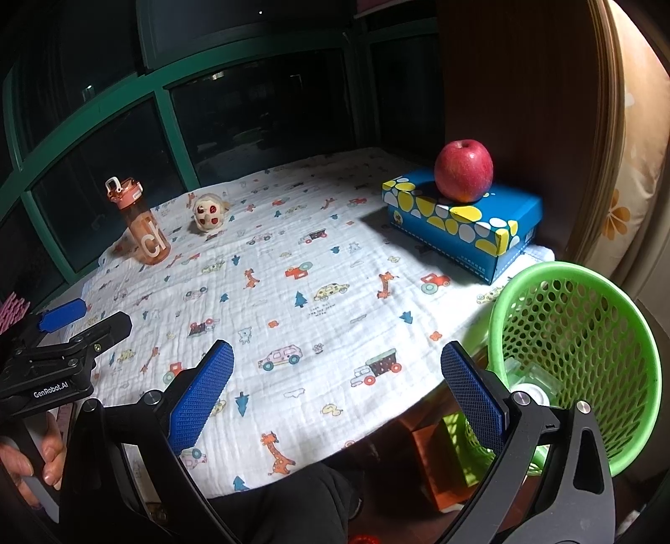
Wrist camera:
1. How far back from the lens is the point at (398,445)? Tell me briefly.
44.7cm or so.
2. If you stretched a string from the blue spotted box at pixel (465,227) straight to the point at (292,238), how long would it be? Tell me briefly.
That's roughly 31.2cm.
